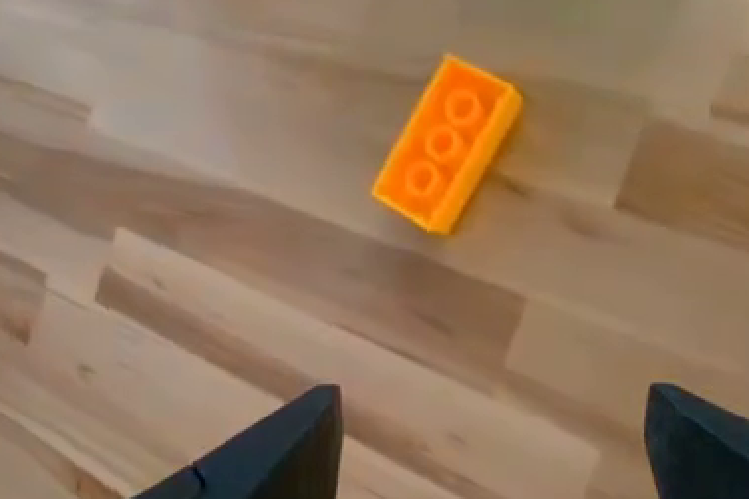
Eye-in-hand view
The block at column 444, row 144 measures 3.8 cm across.
In the real world, the longest dimension of the block at column 444, row 144 is about 6.6 cm.
